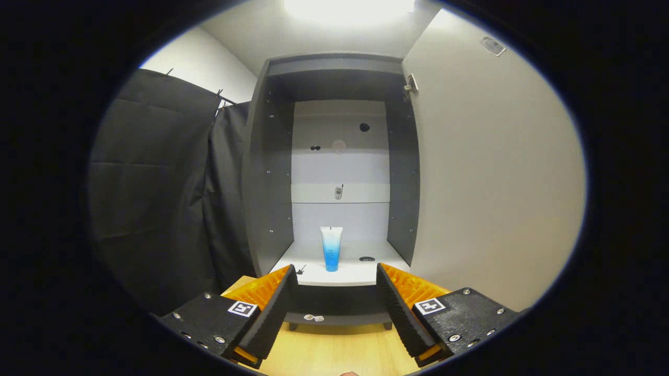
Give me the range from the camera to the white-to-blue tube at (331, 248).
Close to 14.1 inches.
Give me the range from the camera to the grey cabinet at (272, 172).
Close to 15.7 inches.
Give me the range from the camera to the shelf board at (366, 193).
Close to 22.5 inches.
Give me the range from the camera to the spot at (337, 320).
Close to 13.5 inches.
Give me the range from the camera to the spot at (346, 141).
Close to 22.3 inches.
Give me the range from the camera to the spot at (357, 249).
Close to 19.9 inches.
